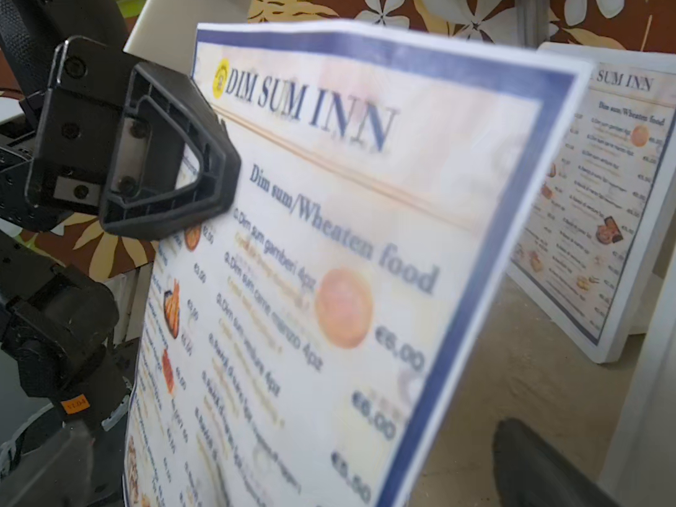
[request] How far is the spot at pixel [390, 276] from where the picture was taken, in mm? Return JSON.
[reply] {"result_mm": 72}
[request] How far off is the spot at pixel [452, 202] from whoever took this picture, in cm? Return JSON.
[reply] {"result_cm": 6.4}
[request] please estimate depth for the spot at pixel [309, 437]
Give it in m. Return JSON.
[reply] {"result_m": 0.086}
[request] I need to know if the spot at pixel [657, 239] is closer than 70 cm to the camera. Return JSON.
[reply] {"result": true}
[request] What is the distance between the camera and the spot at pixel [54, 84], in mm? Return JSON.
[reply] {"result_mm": 144}
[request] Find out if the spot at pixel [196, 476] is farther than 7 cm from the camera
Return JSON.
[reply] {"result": true}
